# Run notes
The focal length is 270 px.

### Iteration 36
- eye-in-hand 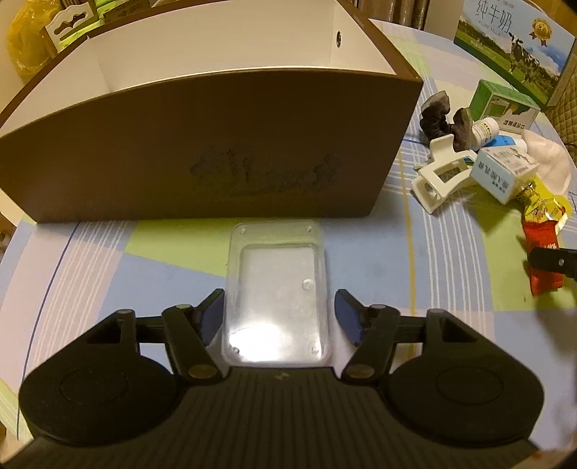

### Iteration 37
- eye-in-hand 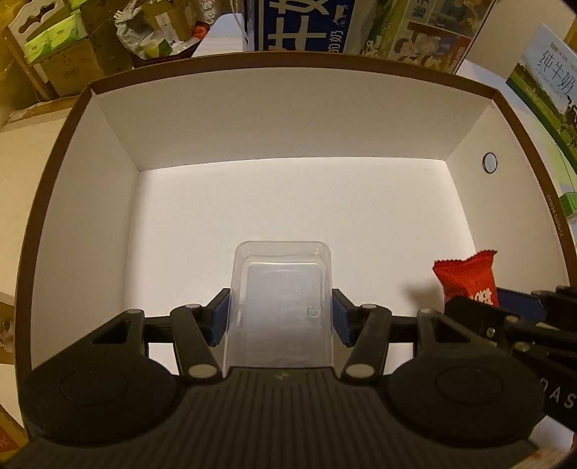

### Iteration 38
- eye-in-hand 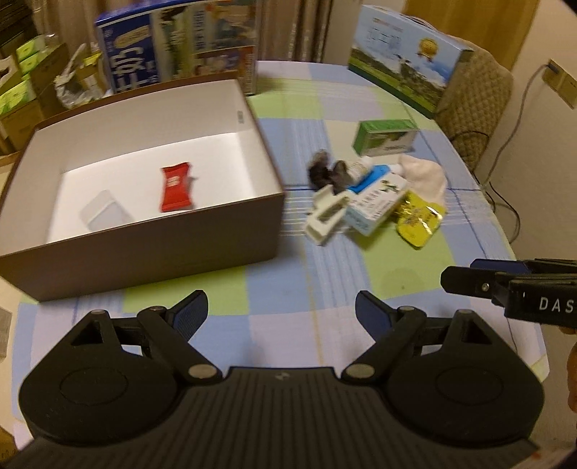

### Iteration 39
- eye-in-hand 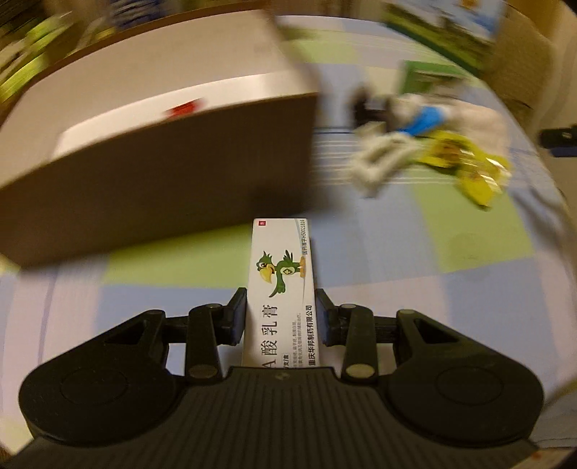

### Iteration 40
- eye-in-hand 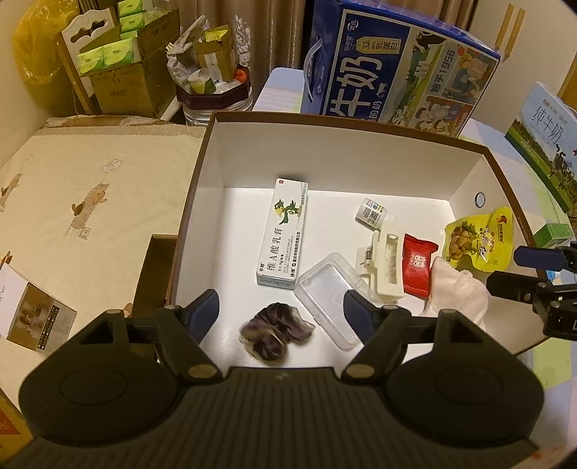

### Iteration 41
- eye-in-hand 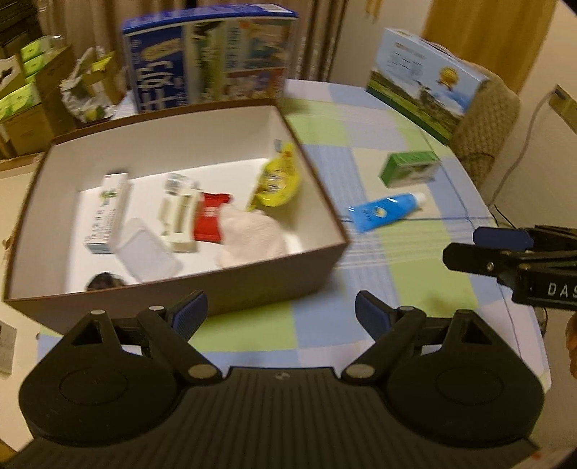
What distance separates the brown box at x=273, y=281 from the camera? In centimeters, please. 24.2 centimetres
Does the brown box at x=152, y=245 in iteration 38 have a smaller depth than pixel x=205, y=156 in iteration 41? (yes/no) yes
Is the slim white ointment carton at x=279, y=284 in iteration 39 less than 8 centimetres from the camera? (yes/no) no
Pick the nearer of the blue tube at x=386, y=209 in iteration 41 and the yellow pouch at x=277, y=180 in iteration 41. the yellow pouch
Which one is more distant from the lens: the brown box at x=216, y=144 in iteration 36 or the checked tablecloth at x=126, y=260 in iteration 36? the checked tablecloth
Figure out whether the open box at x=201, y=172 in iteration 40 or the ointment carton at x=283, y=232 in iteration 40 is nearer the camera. the open box
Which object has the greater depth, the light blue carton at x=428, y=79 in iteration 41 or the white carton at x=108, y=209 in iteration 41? the light blue carton
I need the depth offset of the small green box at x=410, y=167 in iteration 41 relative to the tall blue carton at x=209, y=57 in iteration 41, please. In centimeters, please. 6.2 centimetres
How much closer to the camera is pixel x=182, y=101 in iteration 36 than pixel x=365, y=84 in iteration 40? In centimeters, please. 19.0 centimetres
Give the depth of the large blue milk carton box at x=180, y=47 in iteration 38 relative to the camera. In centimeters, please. 35.0 centimetres
